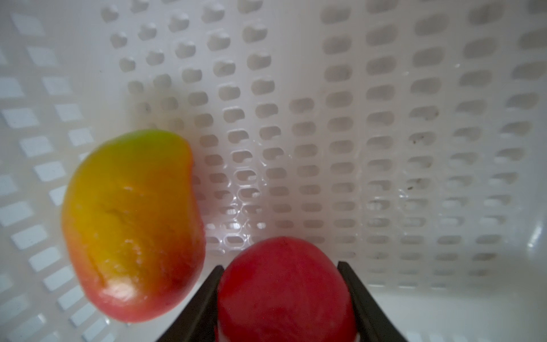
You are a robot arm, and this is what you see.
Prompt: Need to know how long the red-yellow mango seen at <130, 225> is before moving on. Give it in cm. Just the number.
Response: 7.3

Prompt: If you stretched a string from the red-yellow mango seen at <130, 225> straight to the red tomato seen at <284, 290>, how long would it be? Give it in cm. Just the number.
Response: 5.9

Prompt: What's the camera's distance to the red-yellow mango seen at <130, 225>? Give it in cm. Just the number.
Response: 6.9

